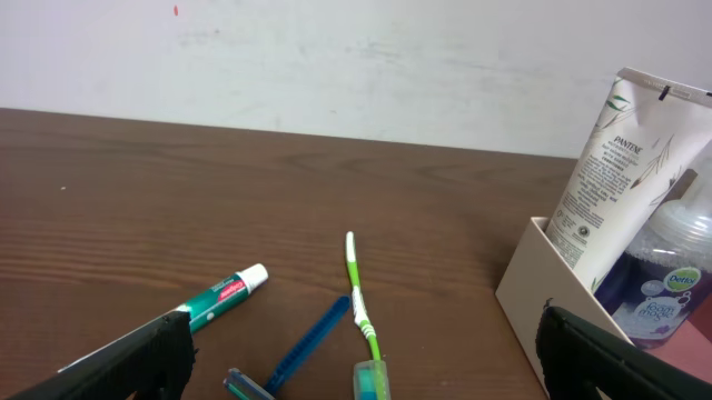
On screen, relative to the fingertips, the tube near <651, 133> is higher.
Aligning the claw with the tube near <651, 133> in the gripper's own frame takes 17.7 cm to the right and 1.4 cm up.
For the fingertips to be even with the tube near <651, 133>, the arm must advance 14.2 cm.
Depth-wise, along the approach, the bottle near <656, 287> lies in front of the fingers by 14.0 cm.
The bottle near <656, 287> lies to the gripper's right.
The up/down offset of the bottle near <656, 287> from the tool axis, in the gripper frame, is 10.2 cm down.
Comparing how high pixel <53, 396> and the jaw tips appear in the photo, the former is lower.
